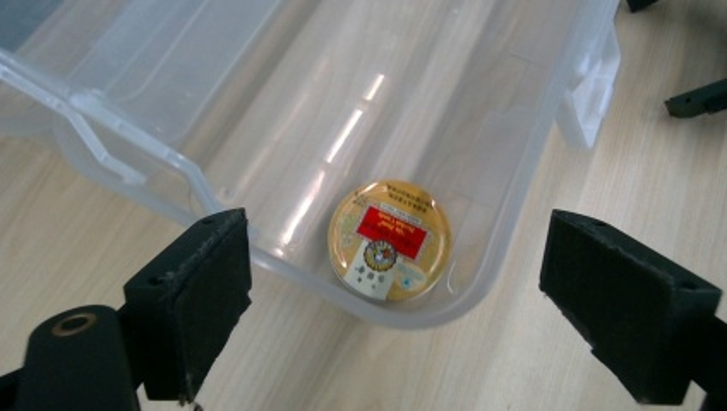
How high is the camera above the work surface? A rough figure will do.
It's 9 in up.

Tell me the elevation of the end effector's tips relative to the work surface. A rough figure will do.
The tips are 5 in up.

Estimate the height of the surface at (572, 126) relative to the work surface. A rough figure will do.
Its height is 3 in.

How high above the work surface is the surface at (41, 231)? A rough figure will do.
It's 0 in up.

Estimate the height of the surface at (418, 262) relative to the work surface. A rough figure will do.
Its height is 1 in.

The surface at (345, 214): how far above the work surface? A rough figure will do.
Its height is 1 in.

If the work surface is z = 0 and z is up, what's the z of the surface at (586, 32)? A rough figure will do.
It's 4 in up.

